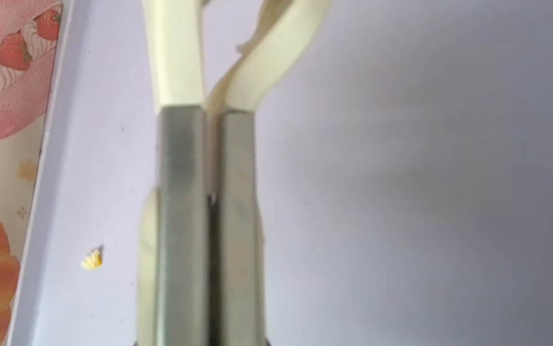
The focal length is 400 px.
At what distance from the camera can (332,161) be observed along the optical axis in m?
0.160

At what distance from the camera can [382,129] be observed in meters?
0.155

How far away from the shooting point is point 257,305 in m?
0.067

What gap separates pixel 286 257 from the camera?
0.164 meters

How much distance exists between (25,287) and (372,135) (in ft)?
0.626

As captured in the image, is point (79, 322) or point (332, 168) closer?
point (332, 168)

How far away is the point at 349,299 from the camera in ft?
0.509

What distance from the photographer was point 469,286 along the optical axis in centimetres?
14.3

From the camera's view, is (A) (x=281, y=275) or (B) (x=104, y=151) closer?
(A) (x=281, y=275)

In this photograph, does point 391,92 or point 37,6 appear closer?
point 391,92

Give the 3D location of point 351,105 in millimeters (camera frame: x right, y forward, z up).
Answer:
(27, 159, 25)

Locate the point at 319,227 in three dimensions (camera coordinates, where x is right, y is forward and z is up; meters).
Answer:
(0.015, 0.160, -0.019)

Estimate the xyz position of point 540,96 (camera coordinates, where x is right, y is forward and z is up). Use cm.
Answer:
(8.0, 14.0, 2.3)

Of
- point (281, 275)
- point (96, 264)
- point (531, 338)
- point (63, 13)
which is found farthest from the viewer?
point (63, 13)

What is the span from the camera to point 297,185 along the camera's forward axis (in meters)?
0.164

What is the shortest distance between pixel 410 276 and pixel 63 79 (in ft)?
0.628

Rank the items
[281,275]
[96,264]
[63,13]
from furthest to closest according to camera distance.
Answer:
[63,13] > [96,264] > [281,275]

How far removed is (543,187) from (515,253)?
2.0 centimetres

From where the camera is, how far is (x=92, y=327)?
0.195 m

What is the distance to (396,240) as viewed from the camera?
15.1cm

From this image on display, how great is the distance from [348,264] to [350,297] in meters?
0.010

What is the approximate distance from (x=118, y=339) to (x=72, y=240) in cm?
5.5

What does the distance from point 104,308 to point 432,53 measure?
179 mm
